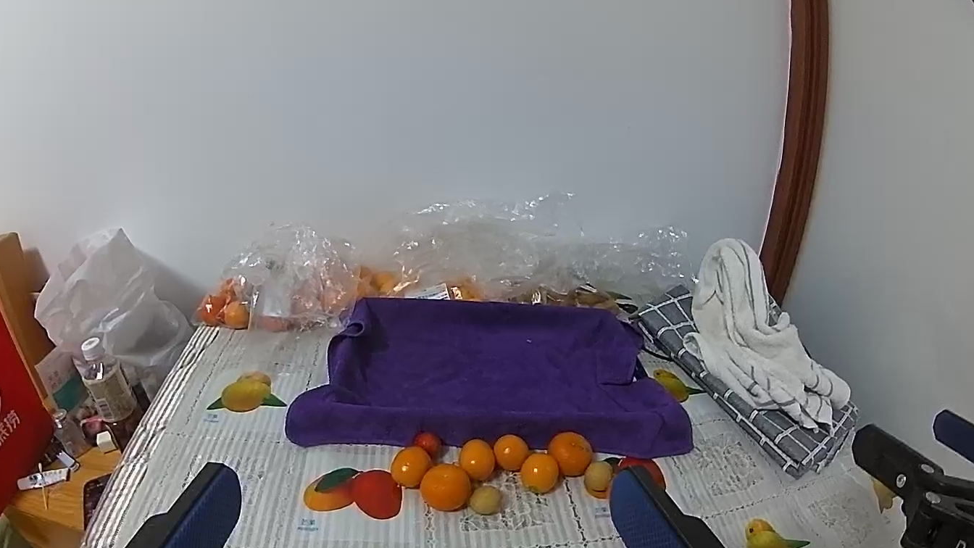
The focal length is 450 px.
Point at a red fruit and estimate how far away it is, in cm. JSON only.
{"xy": [375, 489], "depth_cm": 35.9}
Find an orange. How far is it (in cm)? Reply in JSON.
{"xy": [447, 486], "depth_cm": 33.6}
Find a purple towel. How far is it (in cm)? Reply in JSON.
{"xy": [459, 372], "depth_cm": 49.0}
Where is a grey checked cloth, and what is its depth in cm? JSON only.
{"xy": [801, 450], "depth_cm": 33.8}
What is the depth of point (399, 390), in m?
0.462
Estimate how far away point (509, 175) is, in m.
0.602
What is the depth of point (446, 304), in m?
0.557
